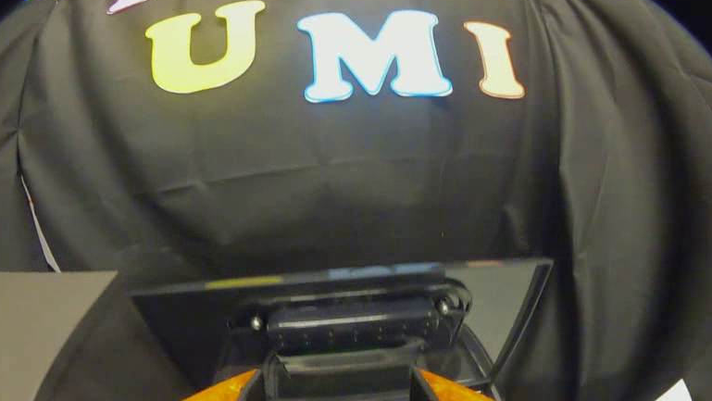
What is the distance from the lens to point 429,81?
2.386 feet

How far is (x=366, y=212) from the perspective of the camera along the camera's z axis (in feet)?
2.595

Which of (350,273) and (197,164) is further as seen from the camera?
(197,164)

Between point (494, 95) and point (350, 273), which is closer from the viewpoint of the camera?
point (350, 273)

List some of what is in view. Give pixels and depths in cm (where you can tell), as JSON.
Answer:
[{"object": "pale grey panel", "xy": [10, 347]}, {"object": "black cloth wall", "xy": [299, 190], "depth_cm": 75.6}, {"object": "washing machine lid", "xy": [354, 319], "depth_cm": 21.6}]

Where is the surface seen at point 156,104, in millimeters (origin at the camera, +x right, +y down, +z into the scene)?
(-507, -323, 635)

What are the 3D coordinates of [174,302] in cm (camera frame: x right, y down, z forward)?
(-14.7, 8.7, 19.9)

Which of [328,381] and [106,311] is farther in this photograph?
[328,381]

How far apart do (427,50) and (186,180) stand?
2.416 ft

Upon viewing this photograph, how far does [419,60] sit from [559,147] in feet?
1.556

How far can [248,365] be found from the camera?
0.230 metres

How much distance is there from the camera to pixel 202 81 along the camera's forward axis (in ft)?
2.153

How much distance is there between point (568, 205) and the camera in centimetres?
69.1

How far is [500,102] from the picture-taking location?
2.533 ft

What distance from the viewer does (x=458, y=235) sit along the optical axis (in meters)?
0.865

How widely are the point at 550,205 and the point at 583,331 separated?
42.8 centimetres

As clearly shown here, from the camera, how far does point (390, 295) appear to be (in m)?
0.230

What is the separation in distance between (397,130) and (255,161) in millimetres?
363
